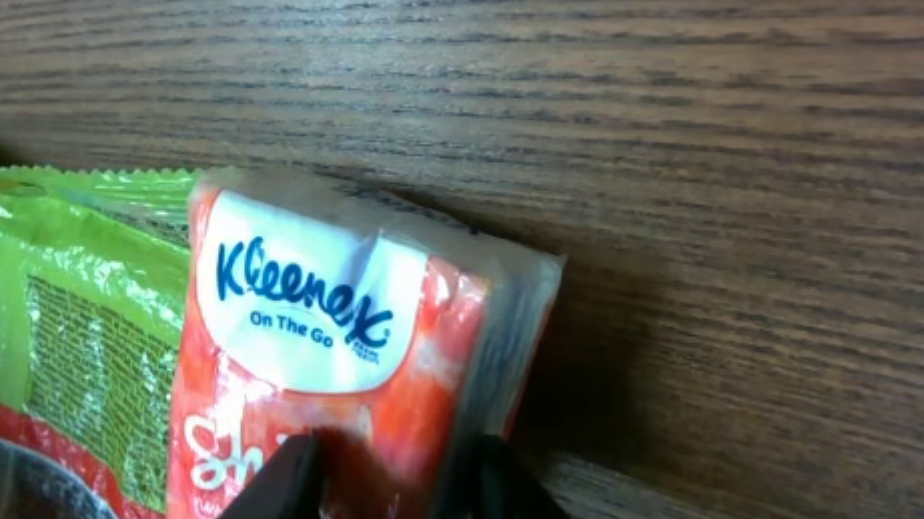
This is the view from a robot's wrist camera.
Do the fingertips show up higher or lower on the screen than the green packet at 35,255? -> The fingertips are lower in the camera image.
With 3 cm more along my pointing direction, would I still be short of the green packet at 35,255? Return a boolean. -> True
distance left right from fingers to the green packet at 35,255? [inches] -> The arm's lateral step to align the jaws with the green packet at 35,255 is 3.2 in to the left.
